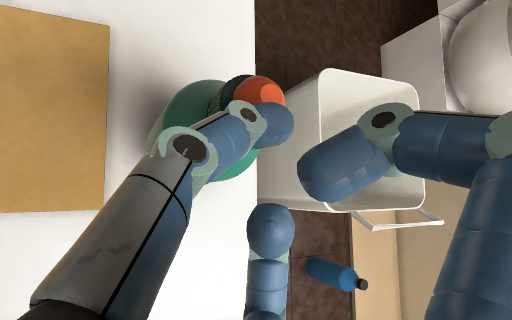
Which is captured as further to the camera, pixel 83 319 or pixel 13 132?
pixel 13 132

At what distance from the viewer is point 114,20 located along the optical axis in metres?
0.316

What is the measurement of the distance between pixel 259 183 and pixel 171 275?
783 mm

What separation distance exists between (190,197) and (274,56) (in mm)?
1414

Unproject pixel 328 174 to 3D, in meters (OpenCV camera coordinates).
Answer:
(0.021, 0.004, 0.089)

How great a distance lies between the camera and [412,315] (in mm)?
1476

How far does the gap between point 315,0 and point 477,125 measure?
1680 millimetres

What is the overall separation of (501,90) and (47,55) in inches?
56.72

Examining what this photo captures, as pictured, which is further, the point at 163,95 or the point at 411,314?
the point at 411,314

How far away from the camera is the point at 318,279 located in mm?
1299

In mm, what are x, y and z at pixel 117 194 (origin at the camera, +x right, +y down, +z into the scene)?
(-31, 8, 69)

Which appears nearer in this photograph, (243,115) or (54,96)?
(243,115)

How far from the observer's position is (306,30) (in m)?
1.497

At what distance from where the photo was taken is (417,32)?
1.495m

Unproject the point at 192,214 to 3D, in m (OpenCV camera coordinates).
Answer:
(-0.067, 0.058, 0.330)

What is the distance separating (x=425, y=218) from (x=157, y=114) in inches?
57.10

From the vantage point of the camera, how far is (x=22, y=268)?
264 millimetres

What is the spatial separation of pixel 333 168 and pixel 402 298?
173.8 centimetres

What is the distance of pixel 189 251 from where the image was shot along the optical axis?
32.5 centimetres

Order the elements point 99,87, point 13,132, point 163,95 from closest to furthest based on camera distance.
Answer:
point 13,132 → point 99,87 → point 163,95

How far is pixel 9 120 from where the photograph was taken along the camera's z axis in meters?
0.265

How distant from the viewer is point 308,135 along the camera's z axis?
829mm

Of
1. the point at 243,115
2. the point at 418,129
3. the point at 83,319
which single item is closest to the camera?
the point at 83,319
